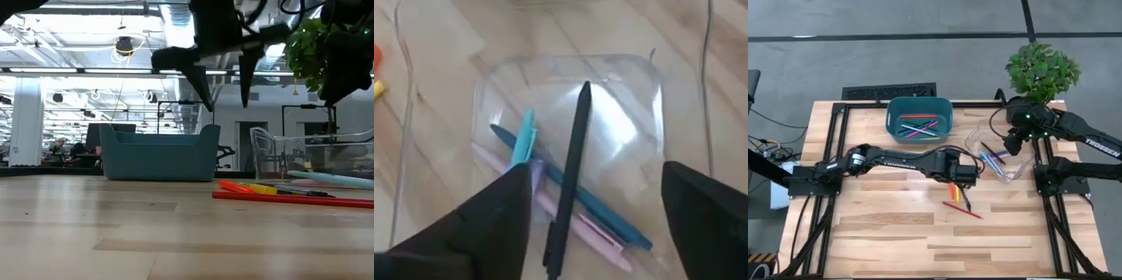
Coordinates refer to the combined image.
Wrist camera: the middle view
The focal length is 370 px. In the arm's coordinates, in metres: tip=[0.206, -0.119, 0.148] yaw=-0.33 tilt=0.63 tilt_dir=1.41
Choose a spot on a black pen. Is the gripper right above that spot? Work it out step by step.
Black pen: pixel (567, 178)
Where the gripper would land: (602, 195)
Gap right in the image ≈ -0.026 m
Gap up in the image ≈ 0.012 m
Image right, in the arm's axes = (cos(yaw), sin(yaw)) = (cos(-0.33), sin(-0.33)) = (0.946, -0.324)
Image up, in the arm's axes = (-sin(yaw), cos(yaw)) = (0.324, 0.946)
Move = gap right × image right + gap up × image up = -0.026 × (0.946, -0.324) + 0.012 × (0.324, 0.946) = (-0.021, 0.020) m
New position = tip + move = (0.206, -0.119) + (-0.021, 0.020) = (0.185, -0.099) m
Distance to move = √((-0.021)² + 0.020²) = 0.029 m
Lined up (within 0.02 m)? 0.029 ≥ 0.02, so no
